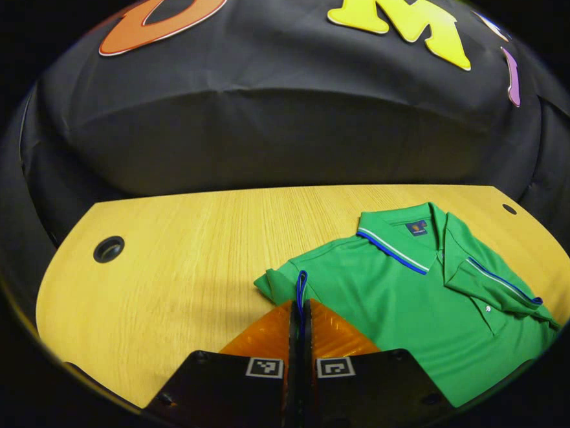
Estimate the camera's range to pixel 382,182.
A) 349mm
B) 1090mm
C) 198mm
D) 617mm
A)
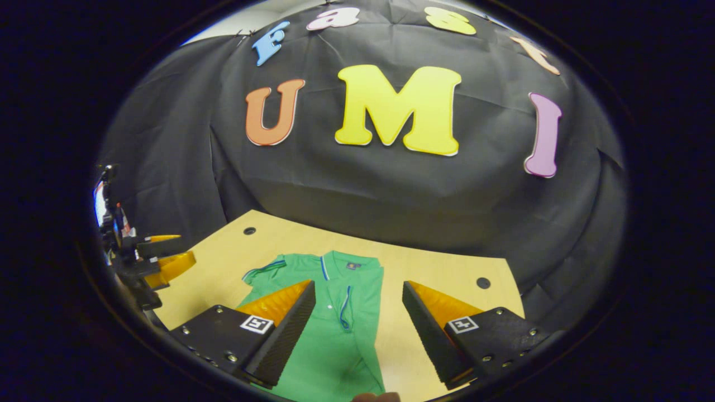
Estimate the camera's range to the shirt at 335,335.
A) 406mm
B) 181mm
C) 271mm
C)
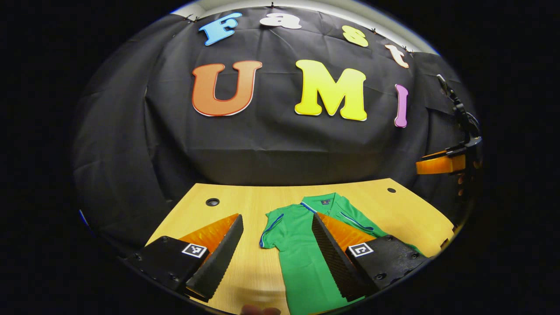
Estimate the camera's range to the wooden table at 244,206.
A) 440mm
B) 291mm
A)
